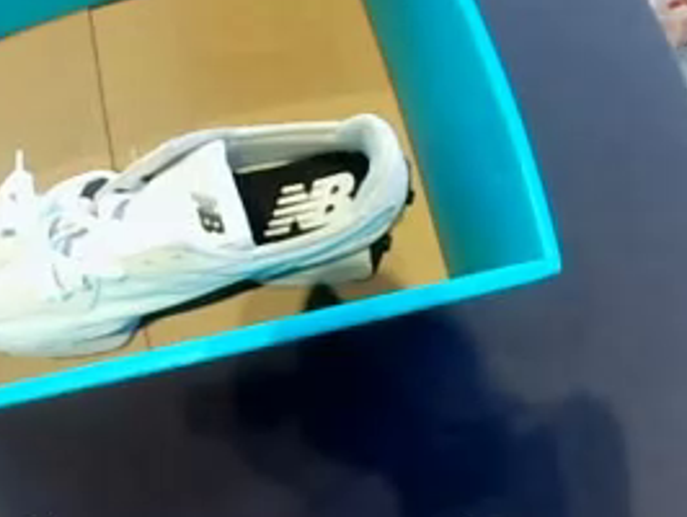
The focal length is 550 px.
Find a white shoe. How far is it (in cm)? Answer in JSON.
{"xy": [169, 236], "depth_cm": 25.2}
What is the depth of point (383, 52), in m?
0.357
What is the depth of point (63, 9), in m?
0.349
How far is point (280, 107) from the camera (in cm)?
36.0
